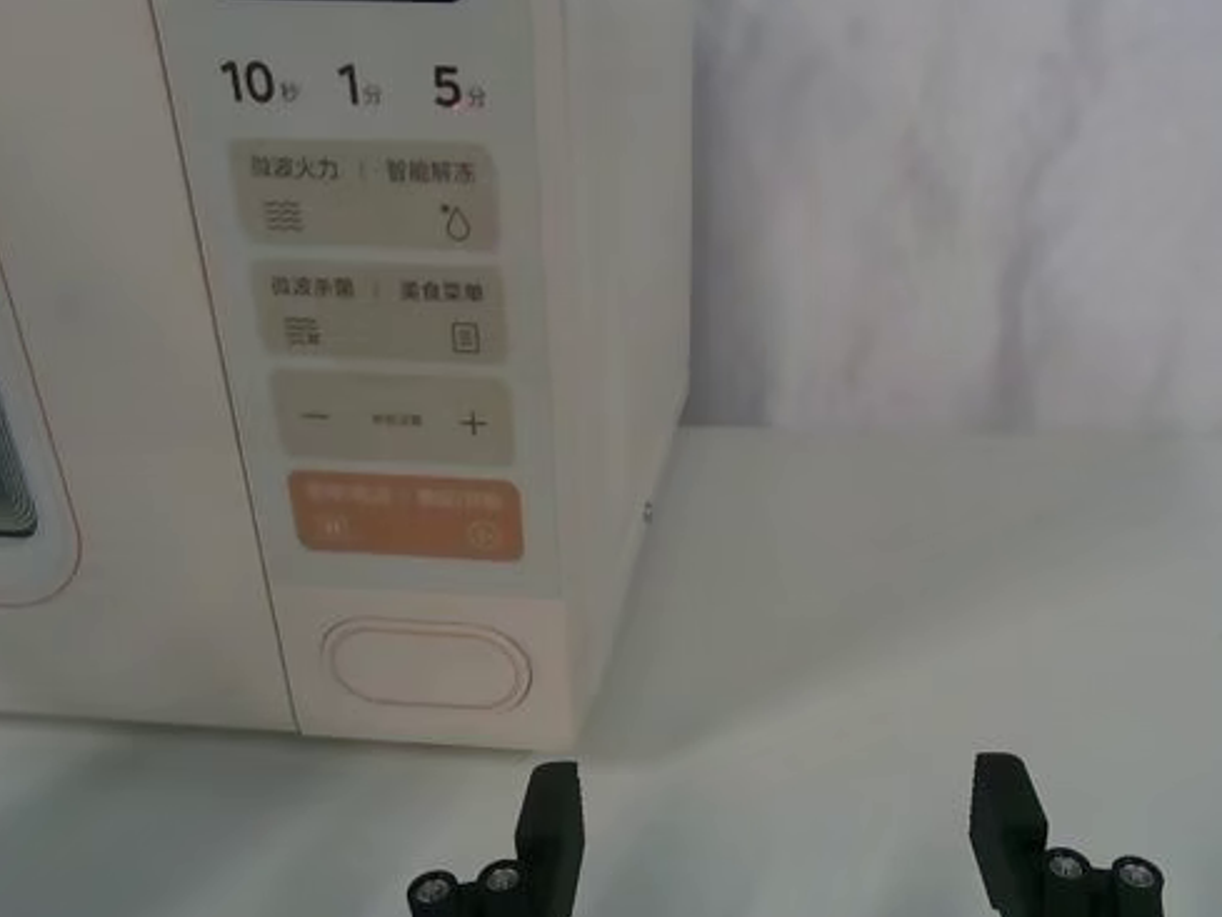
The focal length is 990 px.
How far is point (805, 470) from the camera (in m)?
0.48
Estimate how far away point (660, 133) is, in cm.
35.6
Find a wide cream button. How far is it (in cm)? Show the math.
Location: (426, 665)
Opposite edges: (325, 660), (530, 668)
Apparent span = √((530 - 325)² + (668 - 660)²) = 205 px
Physical span ≈ 5.7 cm
Depth = focal length × physical span / apparent span = 990 × 5.7 / 205 = 27.5 cm
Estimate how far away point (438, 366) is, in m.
0.23
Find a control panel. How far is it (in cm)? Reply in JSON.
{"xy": [386, 306], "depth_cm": 22.3}
